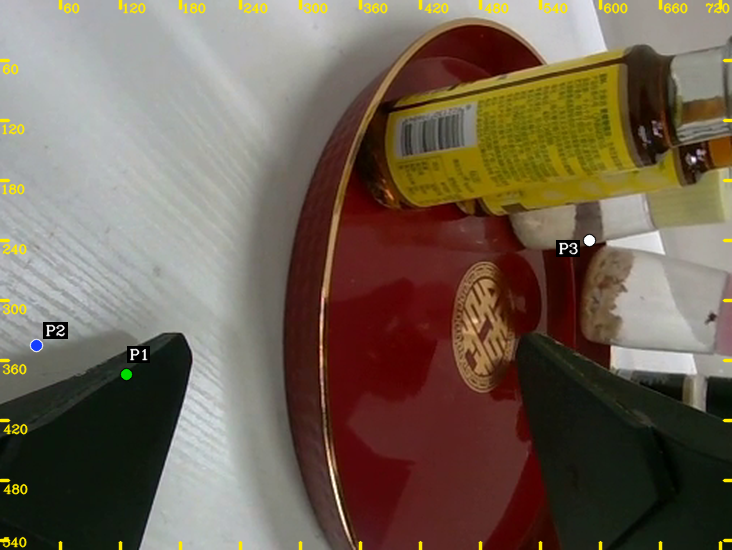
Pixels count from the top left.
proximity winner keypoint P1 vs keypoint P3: Keypoint P1.
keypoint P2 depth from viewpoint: 13.6cm.
